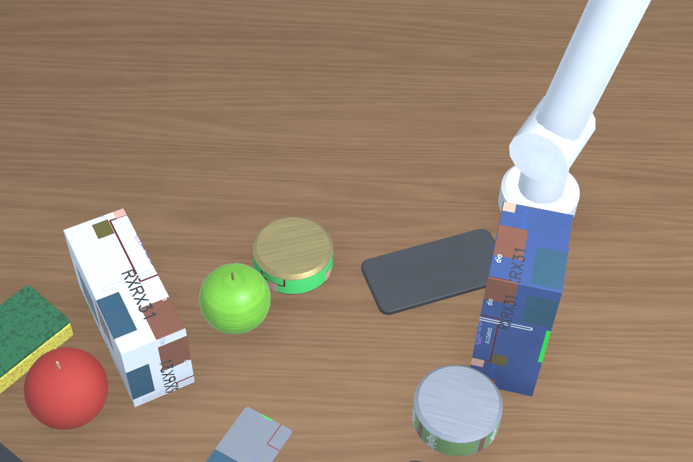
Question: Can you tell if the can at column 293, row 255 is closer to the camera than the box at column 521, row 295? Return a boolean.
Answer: False

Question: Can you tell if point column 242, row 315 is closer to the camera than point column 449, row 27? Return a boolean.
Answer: True

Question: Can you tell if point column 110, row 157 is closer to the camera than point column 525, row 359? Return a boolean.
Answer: False

